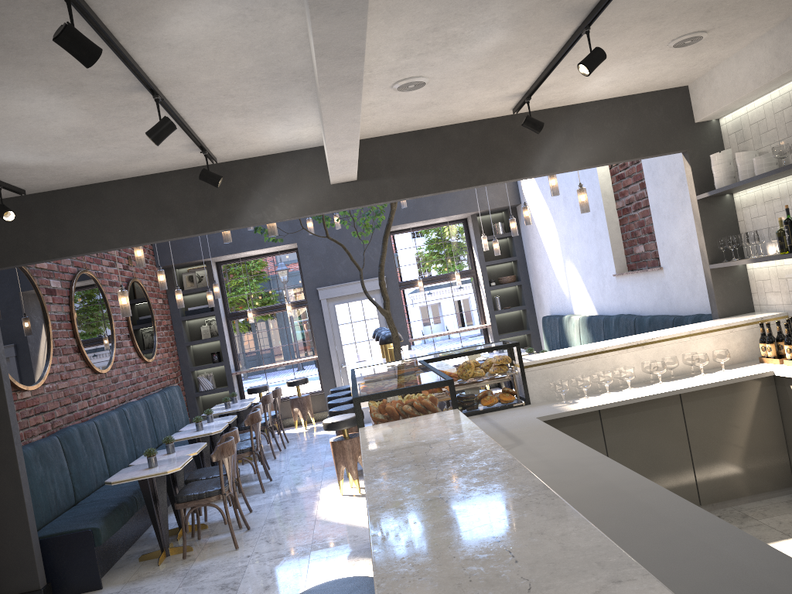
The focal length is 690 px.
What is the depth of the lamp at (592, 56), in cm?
361.2
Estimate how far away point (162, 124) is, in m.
3.405
